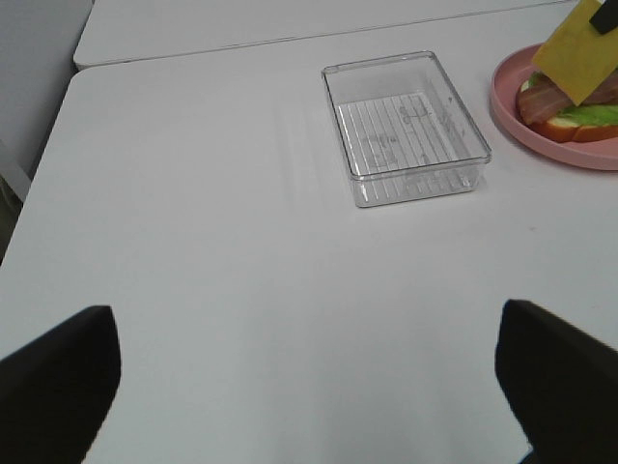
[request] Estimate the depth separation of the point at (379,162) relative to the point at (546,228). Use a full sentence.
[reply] From the viewpoint, the point at (379,162) is farther than the point at (546,228) by approximately 7.4 cm.
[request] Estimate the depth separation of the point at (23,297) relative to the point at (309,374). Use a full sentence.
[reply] From the viewpoint, the point at (23,297) is farther than the point at (309,374) by approximately 6.8 cm.
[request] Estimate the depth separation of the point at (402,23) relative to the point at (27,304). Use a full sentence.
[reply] From the viewpoint, the point at (402,23) is farther than the point at (27,304) by approximately 27.2 cm.
